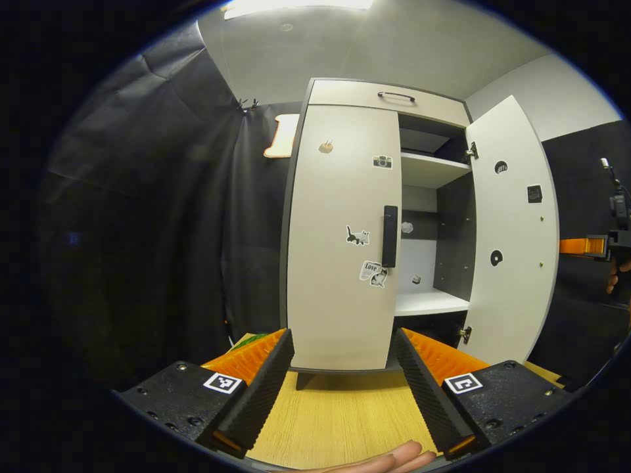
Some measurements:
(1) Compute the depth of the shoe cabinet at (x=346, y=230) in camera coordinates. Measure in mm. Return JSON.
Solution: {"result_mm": 451}
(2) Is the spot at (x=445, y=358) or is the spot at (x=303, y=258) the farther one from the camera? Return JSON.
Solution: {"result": "spot at (x=303, y=258)"}
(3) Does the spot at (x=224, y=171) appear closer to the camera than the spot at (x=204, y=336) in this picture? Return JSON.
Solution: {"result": false}
